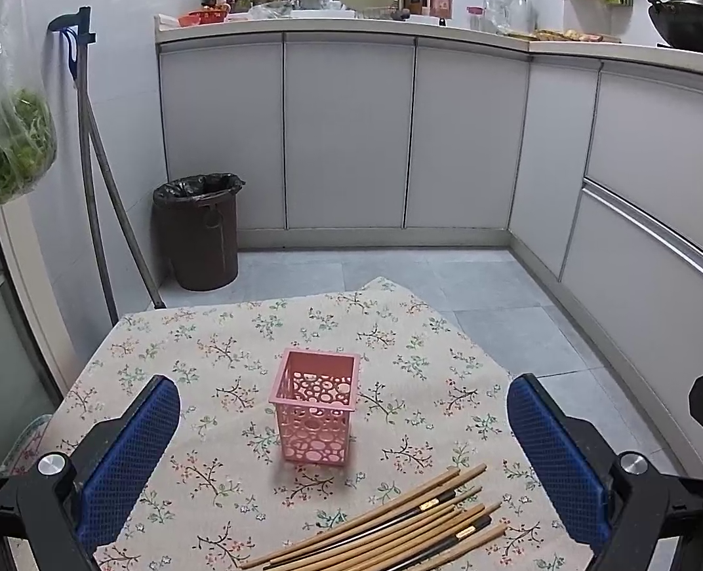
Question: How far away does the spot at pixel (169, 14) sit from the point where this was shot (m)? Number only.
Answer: 1.027

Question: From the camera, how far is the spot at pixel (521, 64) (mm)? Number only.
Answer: 1110

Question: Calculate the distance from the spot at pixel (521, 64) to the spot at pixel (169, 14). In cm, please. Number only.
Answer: 119.4

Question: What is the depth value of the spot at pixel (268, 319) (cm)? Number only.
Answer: 59.4

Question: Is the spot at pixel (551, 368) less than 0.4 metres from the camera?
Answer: No.

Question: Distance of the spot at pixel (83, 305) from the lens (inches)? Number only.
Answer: 28.2

